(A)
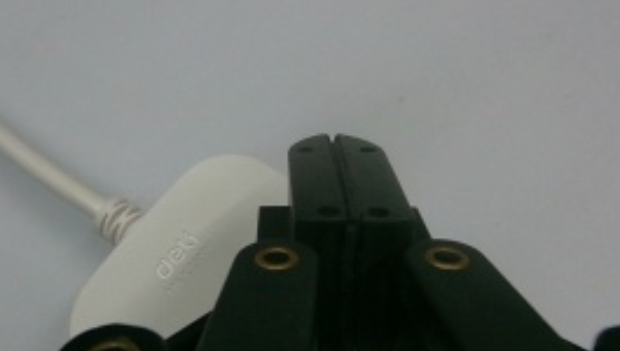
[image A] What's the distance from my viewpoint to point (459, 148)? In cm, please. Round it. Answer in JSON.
{"estimate_cm": 18}

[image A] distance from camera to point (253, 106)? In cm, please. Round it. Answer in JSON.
{"estimate_cm": 19}

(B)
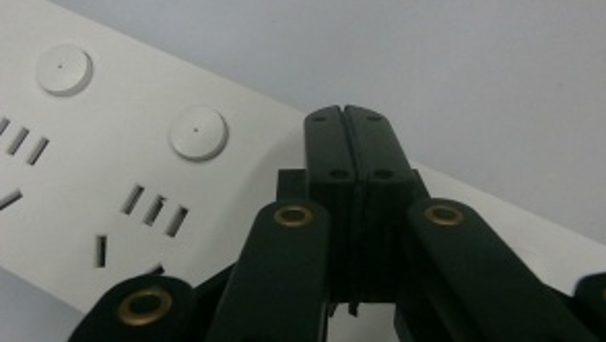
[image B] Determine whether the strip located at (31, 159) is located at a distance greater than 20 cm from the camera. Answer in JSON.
{"estimate": false}

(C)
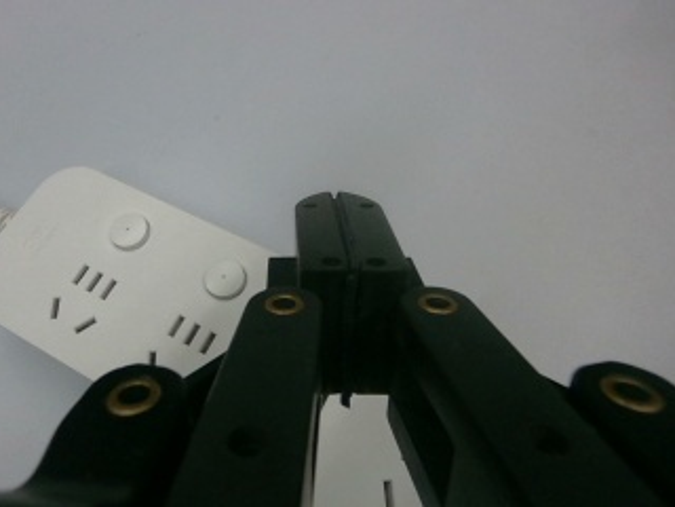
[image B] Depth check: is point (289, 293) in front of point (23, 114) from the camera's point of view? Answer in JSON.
{"estimate": true}

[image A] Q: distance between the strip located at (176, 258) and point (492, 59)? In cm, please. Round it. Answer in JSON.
{"estimate_cm": 14}

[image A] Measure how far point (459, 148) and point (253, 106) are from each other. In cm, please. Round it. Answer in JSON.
{"estimate_cm": 7}

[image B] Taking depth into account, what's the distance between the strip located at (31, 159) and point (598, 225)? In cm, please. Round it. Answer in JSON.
{"estimate_cm": 16}

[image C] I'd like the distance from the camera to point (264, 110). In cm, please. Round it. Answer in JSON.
{"estimate_cm": 23}

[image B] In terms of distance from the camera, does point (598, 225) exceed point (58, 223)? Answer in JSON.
{"estimate": true}

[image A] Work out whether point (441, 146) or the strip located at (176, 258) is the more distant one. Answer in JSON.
{"estimate": "point (441, 146)"}

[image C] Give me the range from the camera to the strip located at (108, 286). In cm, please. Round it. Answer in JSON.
{"estimate_cm": 16}

